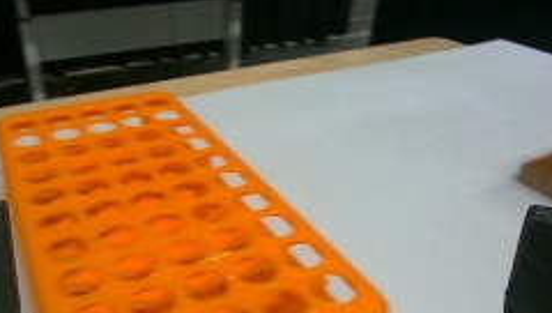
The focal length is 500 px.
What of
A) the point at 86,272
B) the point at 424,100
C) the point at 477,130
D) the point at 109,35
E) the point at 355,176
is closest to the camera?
the point at 86,272

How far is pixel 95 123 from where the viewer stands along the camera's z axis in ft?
1.038

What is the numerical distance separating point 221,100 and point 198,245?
0.282 m

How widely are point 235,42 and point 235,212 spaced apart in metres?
1.781

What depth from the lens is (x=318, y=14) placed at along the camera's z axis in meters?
2.682

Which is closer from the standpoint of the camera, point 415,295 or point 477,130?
point 415,295

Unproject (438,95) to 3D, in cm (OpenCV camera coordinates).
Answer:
(16.0, -5.9, 53.2)

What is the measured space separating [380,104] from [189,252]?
0.326m

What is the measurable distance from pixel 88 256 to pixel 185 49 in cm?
225.5

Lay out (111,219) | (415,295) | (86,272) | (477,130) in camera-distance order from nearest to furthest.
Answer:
(86,272), (111,219), (415,295), (477,130)

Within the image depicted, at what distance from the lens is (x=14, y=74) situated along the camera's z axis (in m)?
1.995

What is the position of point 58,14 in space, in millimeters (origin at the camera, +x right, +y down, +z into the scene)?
(-723, -470, 1629)

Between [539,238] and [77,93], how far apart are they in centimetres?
207.9

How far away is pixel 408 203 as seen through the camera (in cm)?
35.1

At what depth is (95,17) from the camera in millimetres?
1697

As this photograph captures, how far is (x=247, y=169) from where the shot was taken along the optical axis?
0.277m

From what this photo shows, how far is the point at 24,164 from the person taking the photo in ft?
0.859

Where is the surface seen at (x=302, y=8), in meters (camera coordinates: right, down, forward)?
(0.120, -0.734, 2.607)

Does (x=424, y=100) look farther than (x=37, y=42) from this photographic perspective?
No

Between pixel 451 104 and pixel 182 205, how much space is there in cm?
35.1

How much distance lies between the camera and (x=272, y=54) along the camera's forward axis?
2.569 meters

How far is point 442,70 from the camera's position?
1.968ft

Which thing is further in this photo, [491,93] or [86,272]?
[491,93]
